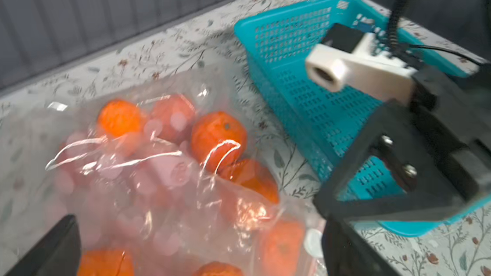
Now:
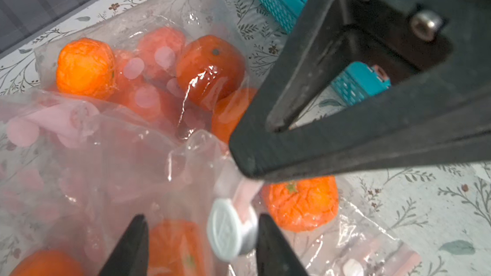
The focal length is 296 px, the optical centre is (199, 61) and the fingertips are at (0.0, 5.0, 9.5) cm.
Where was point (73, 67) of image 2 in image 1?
[113, 123]
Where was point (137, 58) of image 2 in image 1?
[156, 119]
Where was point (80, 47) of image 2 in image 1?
[118, 106]
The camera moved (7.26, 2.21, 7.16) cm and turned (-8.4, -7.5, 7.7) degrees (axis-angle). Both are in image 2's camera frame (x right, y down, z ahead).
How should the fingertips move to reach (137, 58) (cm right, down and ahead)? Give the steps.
Same point in image 1: (156, 119)
Lens distortion: small
Corrected for the turn = (156, 119) rotated by (8.4, 7.5, -7.7) degrees = (200, 77)
Parallax in x = 200 - 137 = 63 px
Pixels from centre = 200 - 199 = 1 px
Depth = (focal length * move right - pixels from centre * move ahead) / parallax = (296 * 7.26 - 1 * 7.16) / 63 = (2148.96 - 7.16) / 63 = 2141.8 / 63 = 34.0 cm
Right of the camera = (x - centre x) * depth / focal length = (137 - 199) * 34.0 / 296 = -7.1 cm
Down from the camera = (y - centre y) * depth / focal length = (58 - 61) * 34.0 / 296 = -0.3 cm
From the fingertips = (right, down, depth) - fingertips = (-7.1, -0.3, 34.0) - (0.0, 5.0, 9.5) = (-7.1, -5.3, 24.5) cm
Would the fingertips close on that exact spot? no
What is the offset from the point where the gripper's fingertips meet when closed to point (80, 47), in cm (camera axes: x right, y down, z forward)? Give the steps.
Same point in image 1: (118, 106)
Lens distortion: small
Corrected for the turn = (118, 106) rotated by (8.4, 7.5, -7.7) degrees = (163, 69)
Parallax in x = 163 - 80 = 83 px
Pixels from centre = 163 - 199 = -36 px
Depth = (focal length * move right - pixels from centre * move ahead) / parallax = (296 * 7.26 - (-36) * 7.16) / 83 = (2148.96 - (-257.76)) / 83 = 2406.72 / 83 = 29.0 cm
Right of the camera = (x - centre x) * depth / focal length = (80 - 199) * 29.0 / 296 = -11.7 cm
Down from the camera = (y - centre y) * depth / focal length = (47 - 61) * 29.0 / 296 = -1.4 cm
From the fingertips = (right, down, depth) - fingertips = (-11.7, -1.4, 29.0) - (0.0, 5.0, 9.5) = (-11.7, -6.4, 19.5) cm
Would the fingertips close on that exact spot? no
